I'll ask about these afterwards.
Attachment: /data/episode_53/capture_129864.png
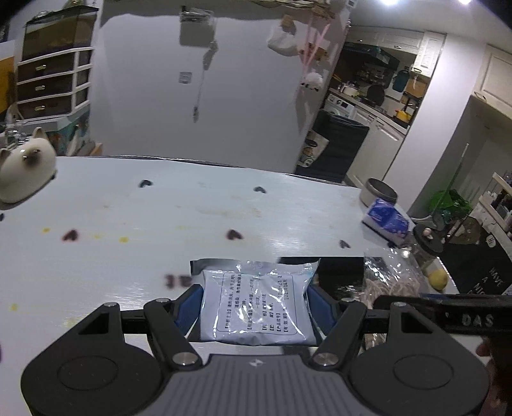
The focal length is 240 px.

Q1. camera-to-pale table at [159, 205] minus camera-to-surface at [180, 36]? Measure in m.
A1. -0.30

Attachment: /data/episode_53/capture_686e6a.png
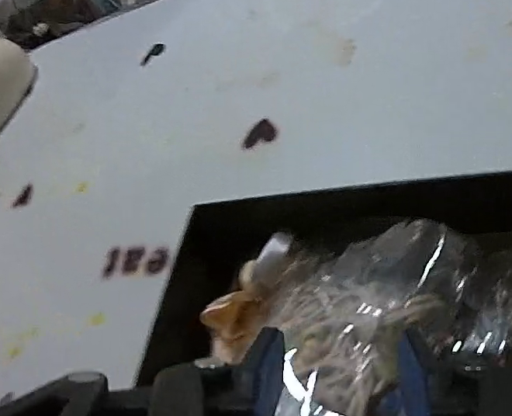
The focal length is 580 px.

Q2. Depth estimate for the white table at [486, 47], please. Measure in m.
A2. 0.35

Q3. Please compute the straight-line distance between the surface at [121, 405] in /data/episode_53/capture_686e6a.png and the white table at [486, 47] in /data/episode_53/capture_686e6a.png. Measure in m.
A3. 0.34

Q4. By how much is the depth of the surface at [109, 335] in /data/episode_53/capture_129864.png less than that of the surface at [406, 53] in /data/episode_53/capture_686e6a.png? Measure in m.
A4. 0.32

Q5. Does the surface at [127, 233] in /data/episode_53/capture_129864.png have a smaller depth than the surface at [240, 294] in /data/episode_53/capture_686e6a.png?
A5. no

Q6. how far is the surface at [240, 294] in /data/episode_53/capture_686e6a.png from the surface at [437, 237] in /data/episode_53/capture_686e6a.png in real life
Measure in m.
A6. 0.10

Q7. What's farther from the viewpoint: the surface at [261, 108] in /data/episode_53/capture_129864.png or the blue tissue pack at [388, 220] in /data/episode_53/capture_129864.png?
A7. surface at [261, 108] in /data/episode_53/capture_129864.png

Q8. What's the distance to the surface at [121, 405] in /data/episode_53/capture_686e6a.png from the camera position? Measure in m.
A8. 0.09

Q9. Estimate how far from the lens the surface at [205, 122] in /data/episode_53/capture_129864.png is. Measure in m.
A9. 1.07

